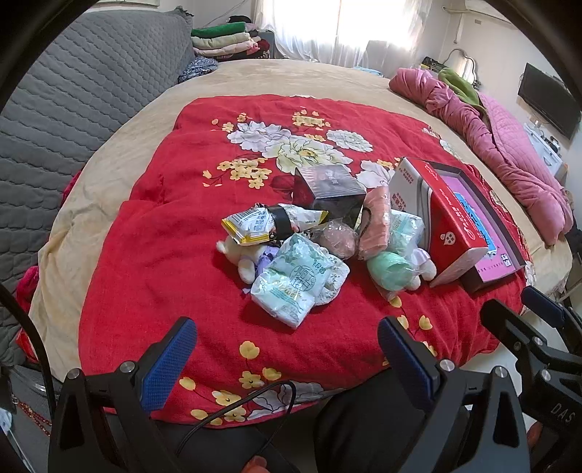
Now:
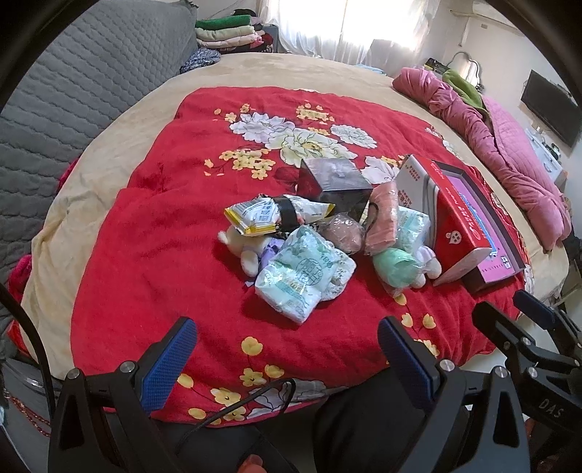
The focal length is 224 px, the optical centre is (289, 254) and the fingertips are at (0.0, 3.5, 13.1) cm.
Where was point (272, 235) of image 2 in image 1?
[267, 243]
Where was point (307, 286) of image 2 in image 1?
[300, 291]
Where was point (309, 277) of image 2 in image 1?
[303, 283]
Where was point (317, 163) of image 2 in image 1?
[312, 171]
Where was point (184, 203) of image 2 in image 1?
[184, 214]
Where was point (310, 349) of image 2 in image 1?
[306, 352]
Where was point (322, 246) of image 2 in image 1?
[315, 253]
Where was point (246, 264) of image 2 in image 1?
[243, 272]
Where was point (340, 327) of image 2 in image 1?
[336, 331]
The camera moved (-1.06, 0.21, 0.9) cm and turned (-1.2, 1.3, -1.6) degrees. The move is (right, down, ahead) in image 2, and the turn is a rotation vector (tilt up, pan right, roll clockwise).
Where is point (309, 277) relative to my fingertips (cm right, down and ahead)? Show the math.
Match in image 1: (303, 283)
Lens distortion: small
Without the rotation = (303, 283) rotated by (1.2, -1.3, 1.6) degrees = (297, 279)
Parallax in x = 297 - 309 = -12 px
Pixels from centre = 297 - 289 = 8 px
Depth = (focal length × move right - pixels from centre × move ahead) / parallax = (224 × (-1.06) - 8 × 0.9) / (-12) = (-237.44 - 7.2) / (-12) = -244.64 / (-12) = 20.4 cm
Right of the camera = (x - centre x) × depth / focal length = (309 - 289) × 20.4 / 224 = 1.8 cm
Down from the camera = (y - centre y) × depth / focal length = (277 - 254) × 20.4 / 224 = 2.1 cm
From the fingertips = (right, down, depth) - fingertips = (1.8, 2.1, 20.4) - (0.0, 3.5, 13.1) = (1.8, -1.4, 7.3) cm
Would the fingertips close on that exact spot? no
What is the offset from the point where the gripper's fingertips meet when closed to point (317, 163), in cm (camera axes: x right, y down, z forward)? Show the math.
Match in image 1: (312, 171)
Lens distortion: small
Without the rotation = (312, 171) rotated by (1.2, -1.3, 1.6) degrees = (309, 166)
Parallax in x = 309 - 317 = -8 px, too small to triangulate
Estimated depth ≈ 27.7 cm
Right of the camera ≈ 3.8 cm
Down from the camera ≈ -11.9 cm
From the fingertips = (right, down, depth) - fingertips = (3.8, -11.9, 27.7) - (0.0, 3.5, 13.1) = (3.8, -15.4, 14.6) cm
Would the fingertips close on that exact spot? no
